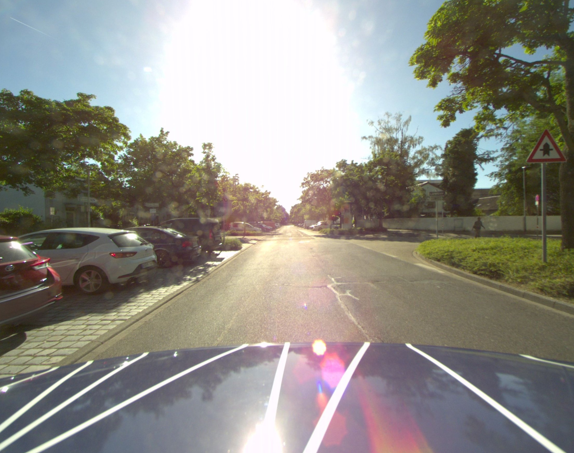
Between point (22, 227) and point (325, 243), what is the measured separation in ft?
61.5

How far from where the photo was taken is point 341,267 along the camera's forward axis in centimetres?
815

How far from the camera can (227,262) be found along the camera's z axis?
10102 mm

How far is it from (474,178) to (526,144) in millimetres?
11194

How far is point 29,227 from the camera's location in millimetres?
14366

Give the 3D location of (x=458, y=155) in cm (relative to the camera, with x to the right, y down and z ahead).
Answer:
(2018, -839, 2769)

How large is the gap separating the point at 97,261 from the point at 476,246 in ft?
34.0

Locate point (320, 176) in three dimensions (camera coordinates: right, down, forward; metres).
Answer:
(4.53, -6.76, 31.65)

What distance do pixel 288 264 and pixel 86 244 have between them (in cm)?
604

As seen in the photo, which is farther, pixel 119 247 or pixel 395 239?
pixel 395 239

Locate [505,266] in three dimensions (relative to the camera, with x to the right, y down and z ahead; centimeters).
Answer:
(540, 99, 582)

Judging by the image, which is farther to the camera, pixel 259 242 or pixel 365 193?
pixel 365 193

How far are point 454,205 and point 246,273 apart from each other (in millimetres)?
29141

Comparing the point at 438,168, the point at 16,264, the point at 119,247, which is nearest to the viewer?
the point at 16,264

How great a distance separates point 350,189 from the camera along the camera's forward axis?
3104 cm

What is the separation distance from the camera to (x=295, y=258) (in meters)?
10.6

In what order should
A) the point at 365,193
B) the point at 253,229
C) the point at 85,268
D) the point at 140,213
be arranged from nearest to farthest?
the point at 85,268 < the point at 365,193 < the point at 253,229 < the point at 140,213

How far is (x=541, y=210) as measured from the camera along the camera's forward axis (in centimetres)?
3185

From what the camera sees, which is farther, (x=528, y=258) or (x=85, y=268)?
(x=528, y=258)

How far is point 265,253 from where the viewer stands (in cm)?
1287

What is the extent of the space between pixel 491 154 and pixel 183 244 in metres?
33.0

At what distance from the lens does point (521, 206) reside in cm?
2978

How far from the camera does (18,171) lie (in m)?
10.1
